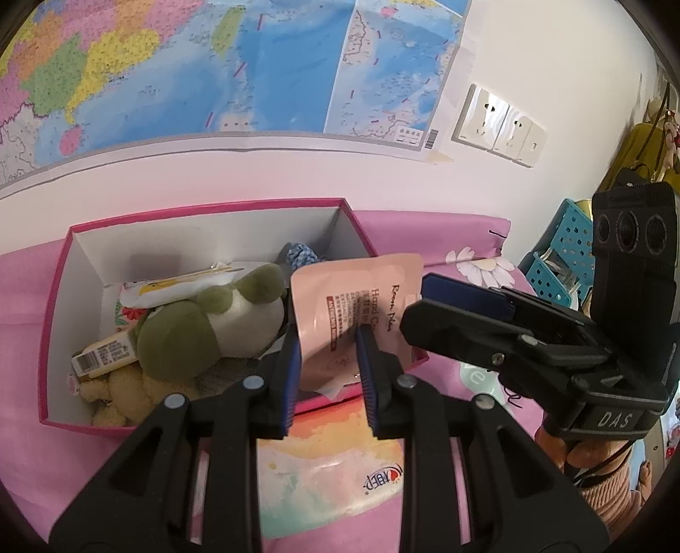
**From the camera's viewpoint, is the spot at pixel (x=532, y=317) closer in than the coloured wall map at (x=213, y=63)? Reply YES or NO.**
YES

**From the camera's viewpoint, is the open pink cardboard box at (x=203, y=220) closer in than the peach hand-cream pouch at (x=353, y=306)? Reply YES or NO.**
NO

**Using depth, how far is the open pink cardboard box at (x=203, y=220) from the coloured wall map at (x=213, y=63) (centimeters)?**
14.5 centimeters

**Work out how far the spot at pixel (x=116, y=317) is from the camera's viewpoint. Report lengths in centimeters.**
18.1 centimeters

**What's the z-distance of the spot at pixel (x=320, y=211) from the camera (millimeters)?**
259 millimeters

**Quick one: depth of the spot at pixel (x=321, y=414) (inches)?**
6.5 inches

